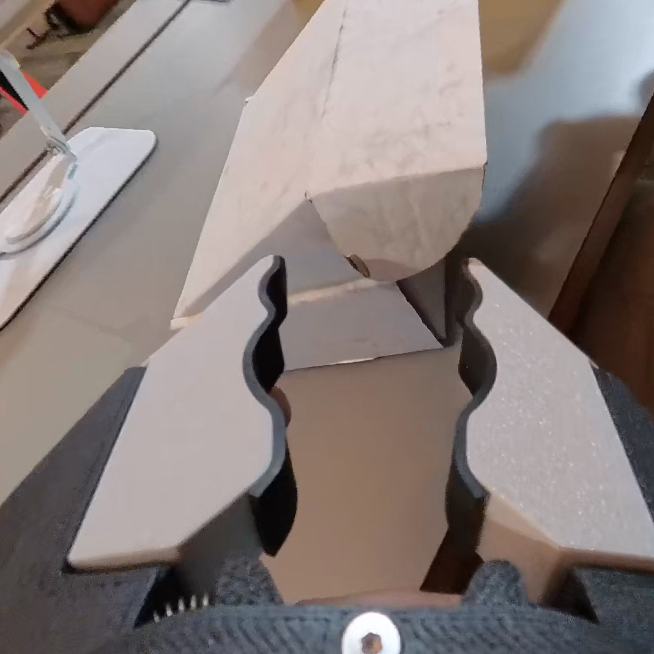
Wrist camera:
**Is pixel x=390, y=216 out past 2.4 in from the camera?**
yep

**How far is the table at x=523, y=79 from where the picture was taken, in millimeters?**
around 264 mm

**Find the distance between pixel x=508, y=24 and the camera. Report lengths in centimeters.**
around 29.6 cm

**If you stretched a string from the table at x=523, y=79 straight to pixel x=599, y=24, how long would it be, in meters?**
around 0.052 m

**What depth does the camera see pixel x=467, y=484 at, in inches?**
around 2.8 in

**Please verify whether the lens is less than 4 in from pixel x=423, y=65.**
nope

